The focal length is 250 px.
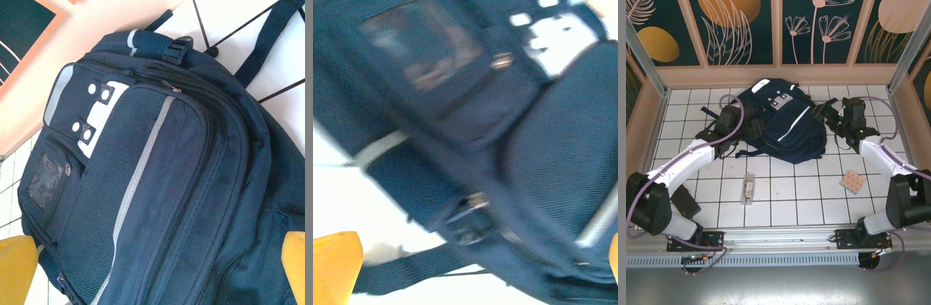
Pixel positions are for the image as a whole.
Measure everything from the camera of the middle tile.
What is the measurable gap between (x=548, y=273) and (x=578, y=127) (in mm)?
144

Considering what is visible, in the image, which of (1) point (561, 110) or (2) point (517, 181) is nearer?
(2) point (517, 181)

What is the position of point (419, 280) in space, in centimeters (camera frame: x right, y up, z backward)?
(-4.1, -11.4, -22.5)

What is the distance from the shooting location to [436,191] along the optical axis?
0.20 meters

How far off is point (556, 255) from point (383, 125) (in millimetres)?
180

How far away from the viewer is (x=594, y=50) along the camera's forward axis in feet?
0.93

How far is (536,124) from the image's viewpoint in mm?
230

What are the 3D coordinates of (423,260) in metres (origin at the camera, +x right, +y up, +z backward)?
(-0.038, -0.098, -0.231)

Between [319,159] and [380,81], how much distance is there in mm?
97

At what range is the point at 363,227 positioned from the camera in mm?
231

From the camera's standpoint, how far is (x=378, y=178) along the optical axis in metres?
0.20

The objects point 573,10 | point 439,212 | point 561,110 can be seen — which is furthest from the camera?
point 573,10

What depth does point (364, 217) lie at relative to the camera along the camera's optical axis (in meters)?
0.23

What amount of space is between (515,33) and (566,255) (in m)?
0.23

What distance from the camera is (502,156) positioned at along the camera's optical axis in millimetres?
211

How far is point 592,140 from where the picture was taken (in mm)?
249

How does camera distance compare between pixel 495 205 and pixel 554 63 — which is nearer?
pixel 495 205
